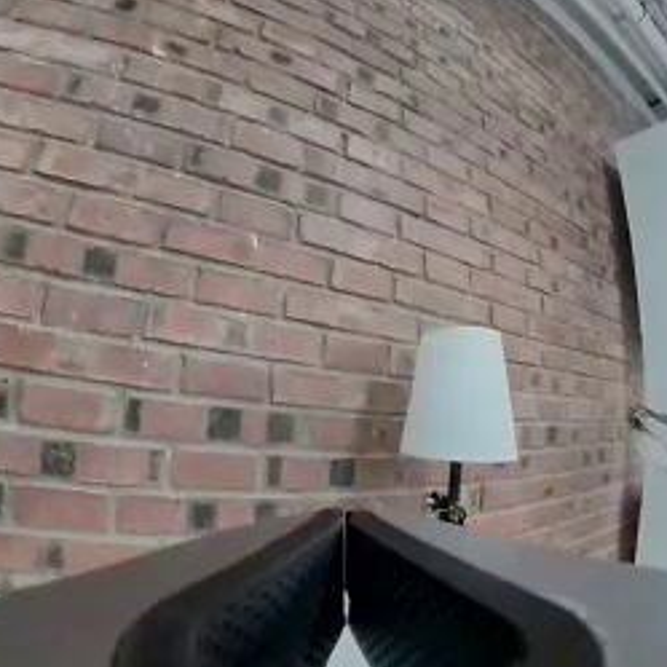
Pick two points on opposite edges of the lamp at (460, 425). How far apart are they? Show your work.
Actual size ≈ 14.1 cm
Edges: (405, 425), (512, 425)
Size in the image = 512 - 405 = 107 px
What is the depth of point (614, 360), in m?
1.02
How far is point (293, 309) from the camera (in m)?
0.56
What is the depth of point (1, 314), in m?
0.38
